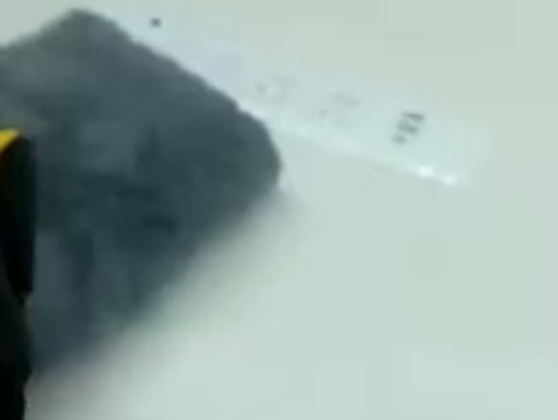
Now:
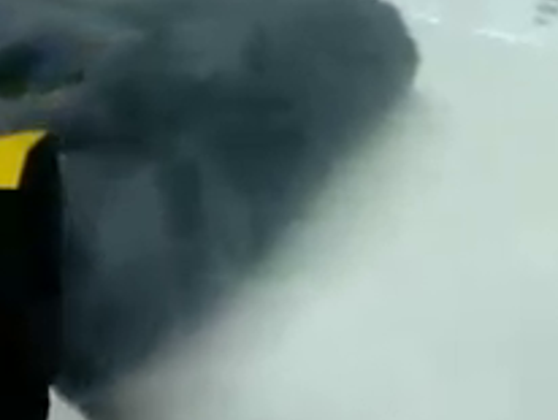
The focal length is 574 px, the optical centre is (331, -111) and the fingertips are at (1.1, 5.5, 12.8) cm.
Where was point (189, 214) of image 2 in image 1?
[83, 272]
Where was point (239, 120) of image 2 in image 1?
[127, 205]
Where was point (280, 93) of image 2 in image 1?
[161, 189]
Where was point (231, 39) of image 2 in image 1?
[127, 138]
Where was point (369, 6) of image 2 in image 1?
[243, 122]
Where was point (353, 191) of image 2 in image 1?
[214, 273]
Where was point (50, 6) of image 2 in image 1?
out of view
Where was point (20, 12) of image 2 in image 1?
out of view
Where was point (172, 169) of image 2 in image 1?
[72, 236]
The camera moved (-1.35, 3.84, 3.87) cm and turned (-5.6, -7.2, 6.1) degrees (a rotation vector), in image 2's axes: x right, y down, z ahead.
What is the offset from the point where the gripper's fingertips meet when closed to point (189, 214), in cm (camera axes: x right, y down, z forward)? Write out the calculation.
Match in image 1: (83, 272)
Lens distortion: too large to triangulate
Estimated depth ≈ 14.8 cm
Right of the camera ≈ -4.3 cm
Down from the camera ≈ 9.7 cm
From the fingertips = (right, down, depth) - fingertips = (-4.3, 9.7, 14.8) - (1.1, 5.5, 12.8) = (-5.4, 4.2, 2.0) cm
If I closed now, would that point be between the fingertips? no
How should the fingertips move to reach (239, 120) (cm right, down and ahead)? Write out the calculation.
Match in image 1: (127, 205)
Lens distortion: too large to triangulate
Estimated depth ≈ 17.4 cm
Right of the camera ≈ -3.0 cm
Down from the camera ≈ 7.5 cm
From the fingertips = (right, down, depth) - fingertips = (-3.0, 7.5, 17.4) - (1.1, 5.5, 12.8) = (-4.1, 2.0, 4.6) cm
If I closed now, would that point be between the fingertips? no
